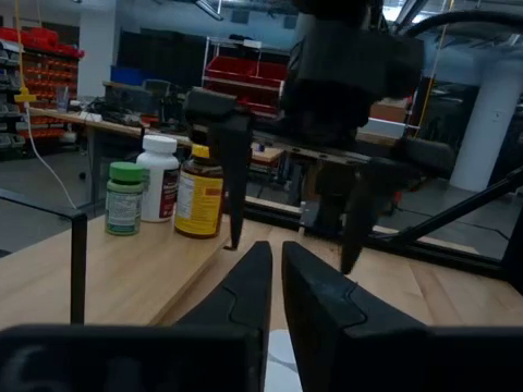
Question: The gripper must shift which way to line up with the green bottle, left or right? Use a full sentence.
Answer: The lateral correction needed for the green bottle is to the left.

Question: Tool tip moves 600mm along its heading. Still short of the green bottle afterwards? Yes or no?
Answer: No.

